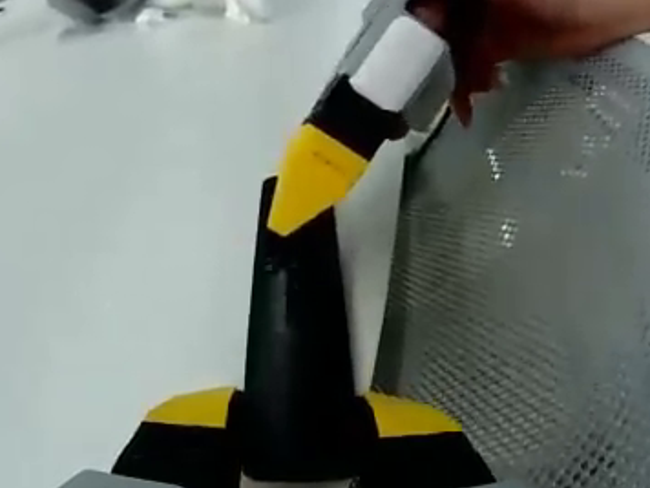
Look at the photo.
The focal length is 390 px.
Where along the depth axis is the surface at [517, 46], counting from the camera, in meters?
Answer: 0.15
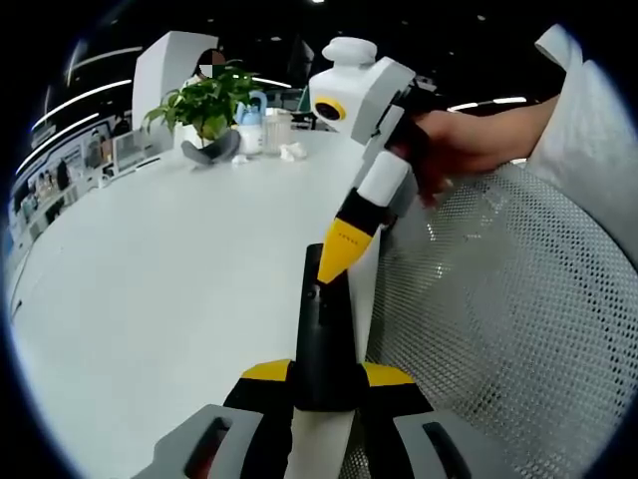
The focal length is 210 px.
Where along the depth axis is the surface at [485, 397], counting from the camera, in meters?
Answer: 0.08
